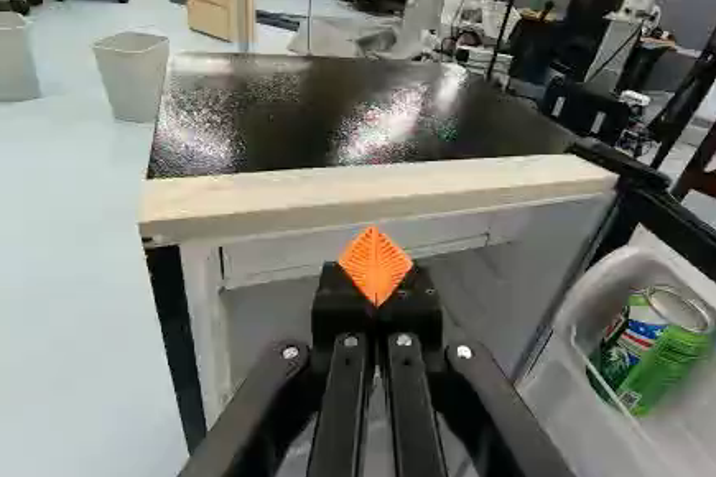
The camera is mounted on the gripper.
Which one is farther, camera-wise: the pale wooden strip or the green can?
green can
